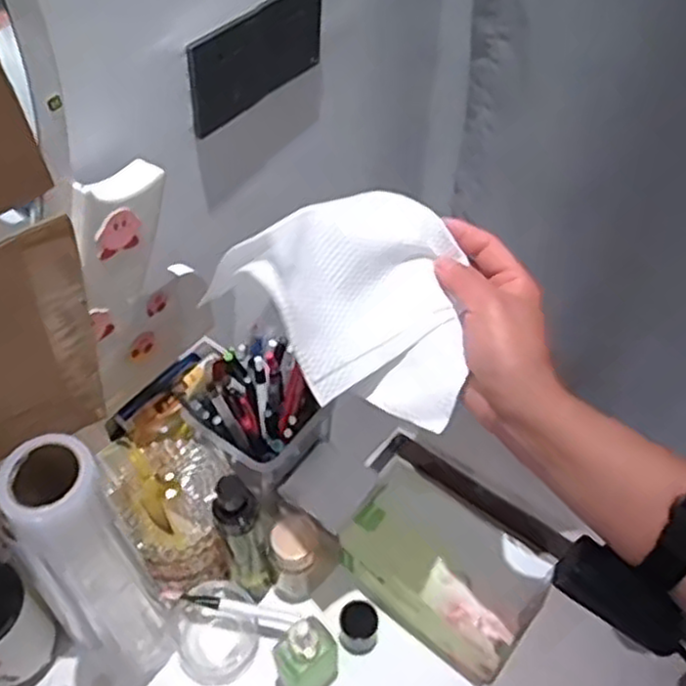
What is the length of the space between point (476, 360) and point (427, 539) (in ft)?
0.812

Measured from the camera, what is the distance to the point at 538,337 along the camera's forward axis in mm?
439

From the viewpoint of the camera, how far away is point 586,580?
44.4 cm

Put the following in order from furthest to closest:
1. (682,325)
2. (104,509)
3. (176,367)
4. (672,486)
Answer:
(682,325)
(176,367)
(104,509)
(672,486)

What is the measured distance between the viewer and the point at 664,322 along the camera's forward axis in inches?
40.44

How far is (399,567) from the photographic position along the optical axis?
0.628 meters

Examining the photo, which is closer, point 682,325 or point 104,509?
point 104,509

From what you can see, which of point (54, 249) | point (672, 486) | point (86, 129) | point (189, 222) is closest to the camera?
point (54, 249)

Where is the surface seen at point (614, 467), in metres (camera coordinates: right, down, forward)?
(0.149, 0.068, 0.418)

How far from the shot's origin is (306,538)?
640mm

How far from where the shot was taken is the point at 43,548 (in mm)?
439

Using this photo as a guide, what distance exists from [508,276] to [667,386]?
733mm

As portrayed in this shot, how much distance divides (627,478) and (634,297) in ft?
2.122

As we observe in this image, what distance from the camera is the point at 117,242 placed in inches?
21.96

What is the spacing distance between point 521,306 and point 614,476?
108 mm

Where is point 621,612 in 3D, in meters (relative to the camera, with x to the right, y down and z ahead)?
(0.160, 0.154, 0.443)

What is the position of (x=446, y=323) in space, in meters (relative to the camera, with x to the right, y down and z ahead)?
(0.066, -0.013, 0.476)

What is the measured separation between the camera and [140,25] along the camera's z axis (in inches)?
23.09

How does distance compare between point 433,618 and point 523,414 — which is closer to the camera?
point 523,414

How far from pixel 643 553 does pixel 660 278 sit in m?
0.627

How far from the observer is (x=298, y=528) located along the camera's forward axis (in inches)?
25.44

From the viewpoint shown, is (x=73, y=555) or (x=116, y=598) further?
(x=116, y=598)

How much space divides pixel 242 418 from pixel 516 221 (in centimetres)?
46.0
